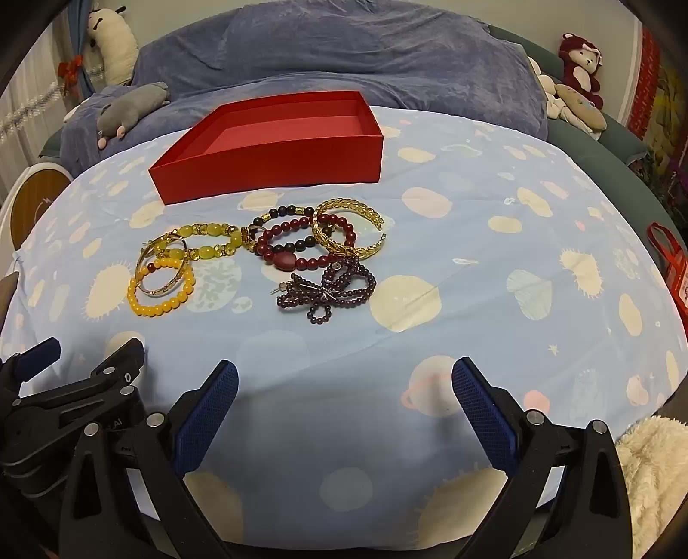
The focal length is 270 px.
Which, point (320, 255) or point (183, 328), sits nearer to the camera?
point (183, 328)

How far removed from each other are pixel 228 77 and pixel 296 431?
147.1cm

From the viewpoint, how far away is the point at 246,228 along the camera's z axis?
18.8cm

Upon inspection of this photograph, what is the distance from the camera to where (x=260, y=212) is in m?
0.221

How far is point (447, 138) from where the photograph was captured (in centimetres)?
33.8

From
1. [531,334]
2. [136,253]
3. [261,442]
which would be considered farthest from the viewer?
[136,253]

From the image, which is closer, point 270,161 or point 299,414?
point 299,414

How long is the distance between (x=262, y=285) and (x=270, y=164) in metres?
0.123

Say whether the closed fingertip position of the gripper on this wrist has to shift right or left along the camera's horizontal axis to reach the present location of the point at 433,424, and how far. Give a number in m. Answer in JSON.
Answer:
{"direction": "right", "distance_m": 0.044}

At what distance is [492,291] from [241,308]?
17.0cm

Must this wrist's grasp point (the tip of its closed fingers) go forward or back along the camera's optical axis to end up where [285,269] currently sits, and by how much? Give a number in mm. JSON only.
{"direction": "forward", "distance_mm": 50}

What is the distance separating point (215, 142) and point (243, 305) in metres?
0.329

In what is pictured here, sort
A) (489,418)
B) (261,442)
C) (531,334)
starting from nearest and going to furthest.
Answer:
(489,418) → (261,442) → (531,334)

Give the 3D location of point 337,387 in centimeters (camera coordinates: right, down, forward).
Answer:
(-0.4, 5.1, 13.2)

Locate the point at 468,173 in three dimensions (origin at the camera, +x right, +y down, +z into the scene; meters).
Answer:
(0.145, -0.137, 0.270)

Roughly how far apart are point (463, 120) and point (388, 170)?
1.037ft

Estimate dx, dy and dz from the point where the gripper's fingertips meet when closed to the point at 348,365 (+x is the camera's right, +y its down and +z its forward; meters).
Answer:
(0.000, 0.004, 0.011)

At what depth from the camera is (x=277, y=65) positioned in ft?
2.870

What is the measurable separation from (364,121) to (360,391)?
0.332 m

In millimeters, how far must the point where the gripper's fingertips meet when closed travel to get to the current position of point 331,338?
24

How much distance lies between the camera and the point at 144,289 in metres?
0.171

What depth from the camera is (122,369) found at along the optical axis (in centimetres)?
9.7

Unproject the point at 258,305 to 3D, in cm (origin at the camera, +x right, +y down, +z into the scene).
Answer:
(-5.5, 1.0, 16.4)

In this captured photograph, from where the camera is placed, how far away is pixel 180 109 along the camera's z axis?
2.384 feet

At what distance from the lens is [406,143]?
31.5cm

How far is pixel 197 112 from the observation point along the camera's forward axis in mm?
713

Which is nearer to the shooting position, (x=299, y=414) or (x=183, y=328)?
(x=299, y=414)
